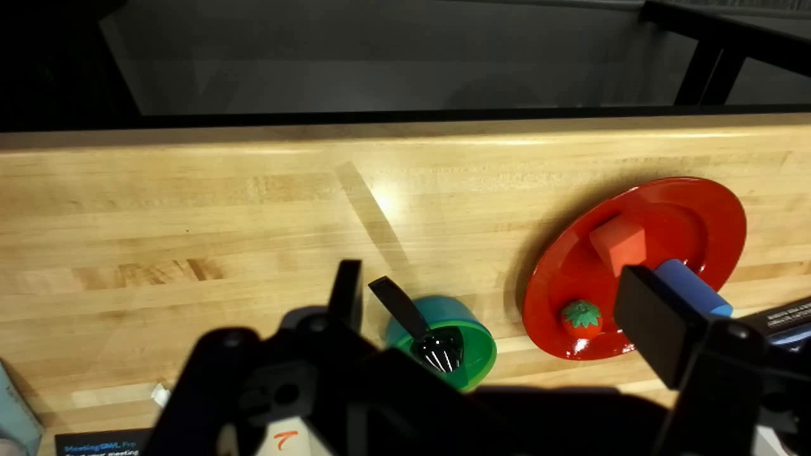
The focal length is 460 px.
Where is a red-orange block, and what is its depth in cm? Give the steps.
Location: (621, 244)
Opposite edges: (599, 256), (644, 230)
Apparent size = √((644 − 599)² + (256 − 230)²) = 52 px
Real size ≈ 4.7 cm
Distance from the camera = focal length × real size ÷ apparent size = 460 × 4.7 ÷ 52 = 41.6 cm
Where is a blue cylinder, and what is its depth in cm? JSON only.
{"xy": [693, 289], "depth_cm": 49.2}
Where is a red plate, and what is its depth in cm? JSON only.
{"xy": [710, 202], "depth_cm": 48.0}
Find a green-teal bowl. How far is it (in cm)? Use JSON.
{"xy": [479, 352], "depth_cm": 50.2}
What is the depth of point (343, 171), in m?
0.390
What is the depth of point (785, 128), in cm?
46.2
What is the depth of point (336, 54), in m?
1.370
